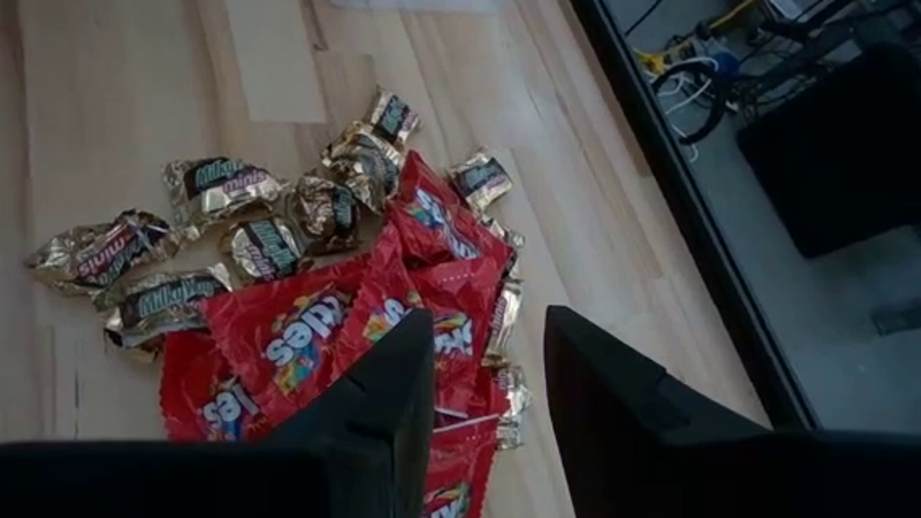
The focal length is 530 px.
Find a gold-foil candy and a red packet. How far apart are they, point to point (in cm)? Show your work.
Gold-foil candy: at (482, 183), depth ≈ 30.2 cm
Red packet: at (458, 284), depth ≈ 22.0 cm
Gap in the image plane ≈ 5.4 cm
Depth gap = 30.2 - 22.0 = 8.2 cm
Straight-line distance = sqrt(gap in the image plane^2 + depth gap^2) = sqrt(5.4^2 + 8.2^2) = 9.8 cm
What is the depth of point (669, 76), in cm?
200.9
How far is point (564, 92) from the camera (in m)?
0.395
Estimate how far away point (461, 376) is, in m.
0.219
